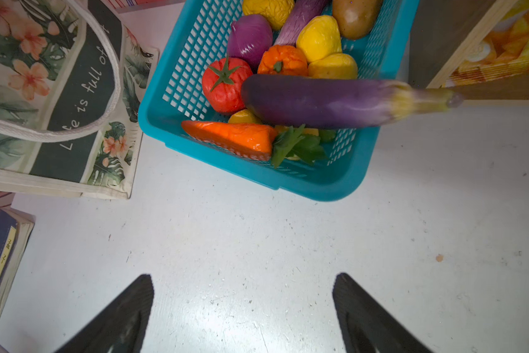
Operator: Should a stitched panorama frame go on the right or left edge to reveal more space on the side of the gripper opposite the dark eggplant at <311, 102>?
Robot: Left
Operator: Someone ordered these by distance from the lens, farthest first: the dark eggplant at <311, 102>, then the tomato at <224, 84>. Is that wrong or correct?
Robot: Wrong
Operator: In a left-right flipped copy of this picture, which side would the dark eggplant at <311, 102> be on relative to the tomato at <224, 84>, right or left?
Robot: Left
